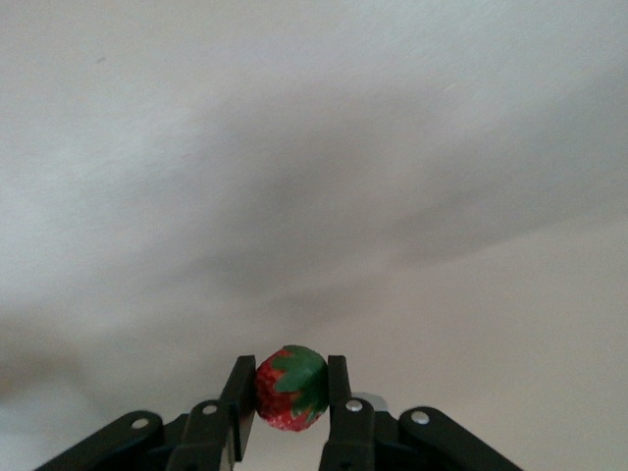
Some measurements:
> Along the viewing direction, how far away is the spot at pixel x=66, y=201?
I'd estimate 25 centimeters.
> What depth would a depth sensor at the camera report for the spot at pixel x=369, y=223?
It's 23 centimeters away.
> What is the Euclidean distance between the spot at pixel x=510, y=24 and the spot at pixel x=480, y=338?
About 19 centimeters apart.
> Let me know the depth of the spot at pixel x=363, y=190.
23 centimeters or so.
